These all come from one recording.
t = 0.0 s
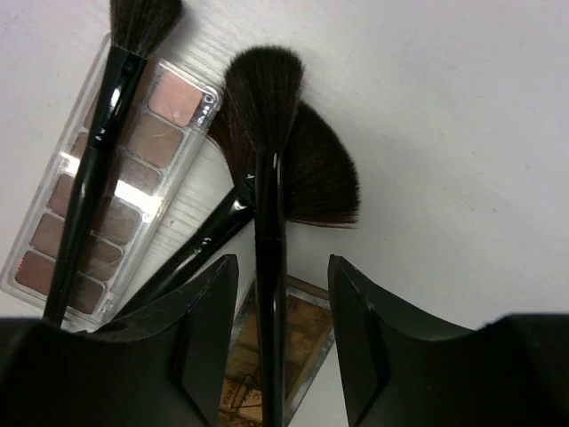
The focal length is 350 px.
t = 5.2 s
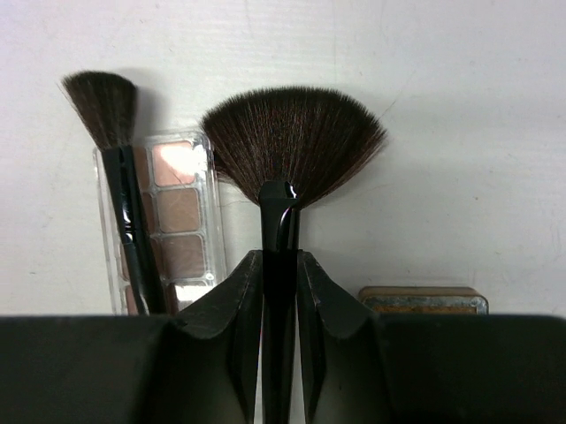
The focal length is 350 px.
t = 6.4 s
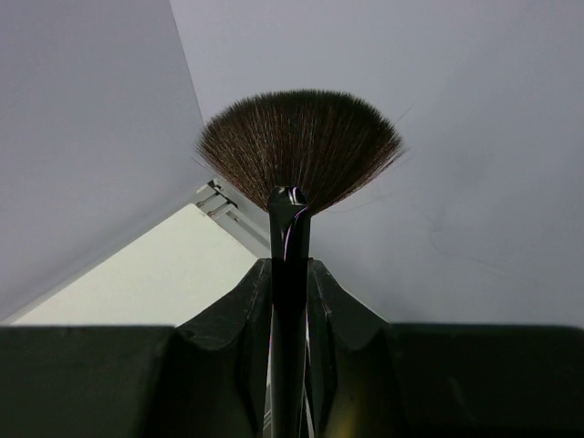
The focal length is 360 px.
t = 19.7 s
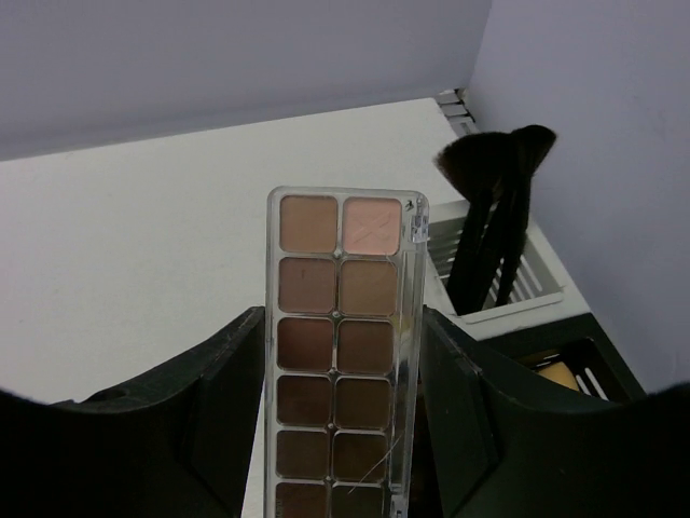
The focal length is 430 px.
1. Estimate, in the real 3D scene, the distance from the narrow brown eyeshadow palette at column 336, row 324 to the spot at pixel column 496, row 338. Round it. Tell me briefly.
About 15 centimetres.
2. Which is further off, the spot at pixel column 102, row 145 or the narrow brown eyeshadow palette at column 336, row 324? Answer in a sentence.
The spot at pixel column 102, row 145 is further.
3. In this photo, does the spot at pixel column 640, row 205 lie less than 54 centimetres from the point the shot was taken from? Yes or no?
Yes.
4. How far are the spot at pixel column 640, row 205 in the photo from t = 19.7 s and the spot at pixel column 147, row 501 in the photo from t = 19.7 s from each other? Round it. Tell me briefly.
Around 44 centimetres.
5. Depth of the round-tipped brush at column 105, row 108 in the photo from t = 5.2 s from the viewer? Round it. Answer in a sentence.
It's roughly 14 centimetres from the lens.
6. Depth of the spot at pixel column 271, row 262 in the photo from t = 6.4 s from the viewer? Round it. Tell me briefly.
Roughly 14 centimetres.
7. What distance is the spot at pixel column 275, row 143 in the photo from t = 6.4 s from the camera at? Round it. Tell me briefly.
Looks like 14 centimetres.
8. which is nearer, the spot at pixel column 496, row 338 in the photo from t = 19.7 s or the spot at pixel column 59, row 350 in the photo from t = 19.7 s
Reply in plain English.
Going with the spot at pixel column 496, row 338 in the photo from t = 19.7 s.
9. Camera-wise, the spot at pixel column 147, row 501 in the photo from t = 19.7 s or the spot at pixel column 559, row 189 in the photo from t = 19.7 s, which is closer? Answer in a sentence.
It's the spot at pixel column 147, row 501 in the photo from t = 19.7 s.
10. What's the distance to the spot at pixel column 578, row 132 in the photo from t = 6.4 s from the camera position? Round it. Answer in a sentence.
I'd estimate 19 centimetres.
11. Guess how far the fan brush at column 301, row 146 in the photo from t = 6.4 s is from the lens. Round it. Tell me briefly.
Maybe 13 centimetres.
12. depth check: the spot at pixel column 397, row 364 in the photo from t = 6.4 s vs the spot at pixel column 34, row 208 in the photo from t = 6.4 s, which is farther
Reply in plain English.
Probably the spot at pixel column 34, row 208 in the photo from t = 6.4 s.
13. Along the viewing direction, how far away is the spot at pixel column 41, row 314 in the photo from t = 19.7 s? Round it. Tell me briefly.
Around 40 centimetres.
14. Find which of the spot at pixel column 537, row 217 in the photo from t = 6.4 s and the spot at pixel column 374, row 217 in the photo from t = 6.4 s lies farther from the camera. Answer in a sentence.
The spot at pixel column 374, row 217 in the photo from t = 6.4 s lies farther out.
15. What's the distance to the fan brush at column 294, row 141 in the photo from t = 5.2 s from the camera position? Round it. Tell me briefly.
14 centimetres or so.
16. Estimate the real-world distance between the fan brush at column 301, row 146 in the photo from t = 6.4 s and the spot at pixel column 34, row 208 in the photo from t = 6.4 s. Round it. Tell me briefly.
Roughly 41 centimetres.
